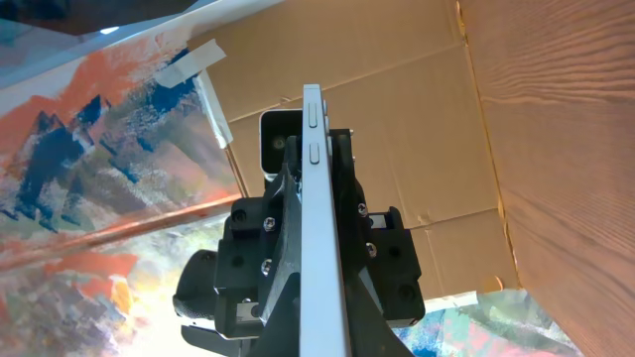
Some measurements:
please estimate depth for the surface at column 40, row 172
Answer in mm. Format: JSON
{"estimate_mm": 914}

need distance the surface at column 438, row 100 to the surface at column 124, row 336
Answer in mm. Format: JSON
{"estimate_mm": 1140}

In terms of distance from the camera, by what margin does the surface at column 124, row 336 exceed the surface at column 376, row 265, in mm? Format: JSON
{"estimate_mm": 842}

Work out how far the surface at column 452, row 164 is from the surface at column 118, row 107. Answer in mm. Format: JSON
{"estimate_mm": 851}

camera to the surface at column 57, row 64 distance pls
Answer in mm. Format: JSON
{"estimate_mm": 831}

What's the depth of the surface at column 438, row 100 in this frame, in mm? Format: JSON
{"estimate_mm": 719}

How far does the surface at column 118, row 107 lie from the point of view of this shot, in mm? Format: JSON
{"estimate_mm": 833}

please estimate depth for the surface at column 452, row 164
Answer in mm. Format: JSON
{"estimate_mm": 746}

